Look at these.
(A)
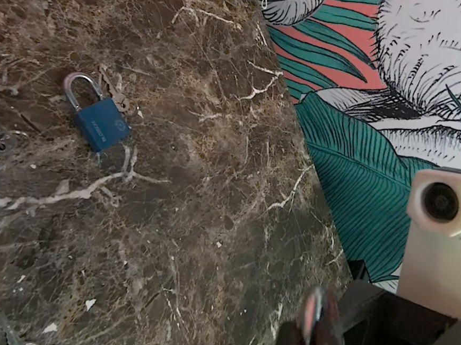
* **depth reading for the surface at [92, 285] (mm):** 311
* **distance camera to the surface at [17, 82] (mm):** 303
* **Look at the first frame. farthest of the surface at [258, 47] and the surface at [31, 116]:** surface at [258, 47]
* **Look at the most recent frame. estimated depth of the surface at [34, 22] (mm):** 323
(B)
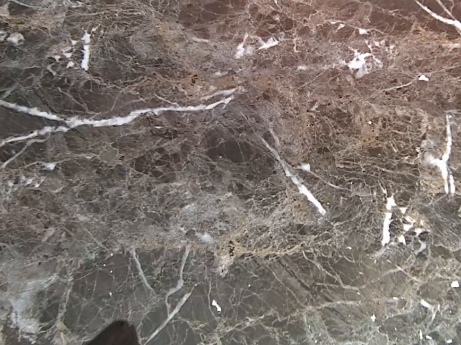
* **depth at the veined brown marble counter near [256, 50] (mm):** 348
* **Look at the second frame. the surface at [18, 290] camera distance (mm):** 334
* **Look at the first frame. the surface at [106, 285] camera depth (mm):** 319
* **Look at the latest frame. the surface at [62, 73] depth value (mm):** 379
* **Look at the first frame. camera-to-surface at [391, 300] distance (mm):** 196
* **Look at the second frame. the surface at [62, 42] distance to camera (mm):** 388
